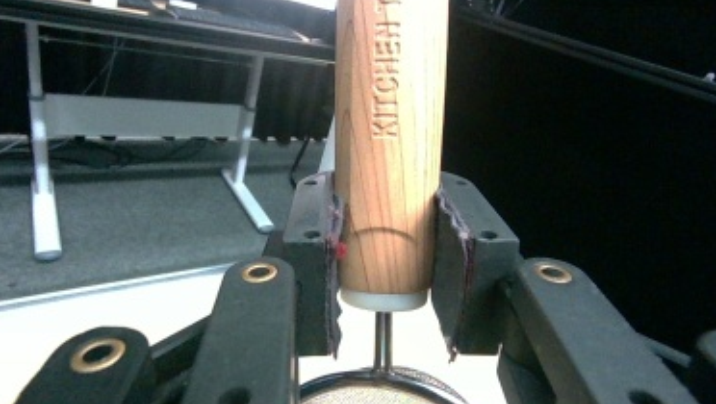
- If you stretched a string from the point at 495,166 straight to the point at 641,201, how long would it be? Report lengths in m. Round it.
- Approx. 0.40 m.
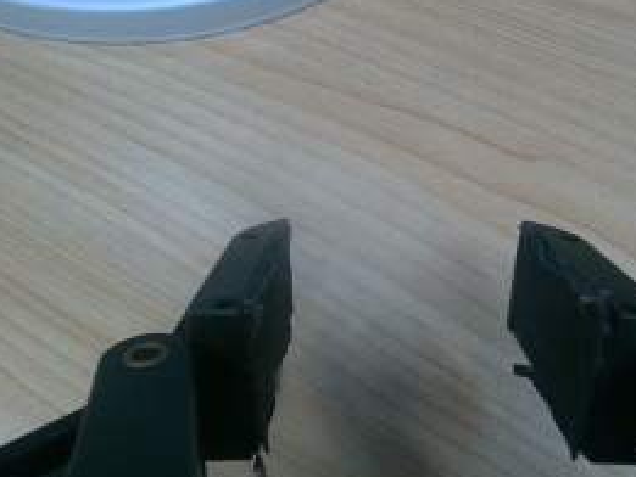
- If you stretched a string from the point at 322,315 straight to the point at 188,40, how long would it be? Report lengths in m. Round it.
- Approx. 0.11 m.
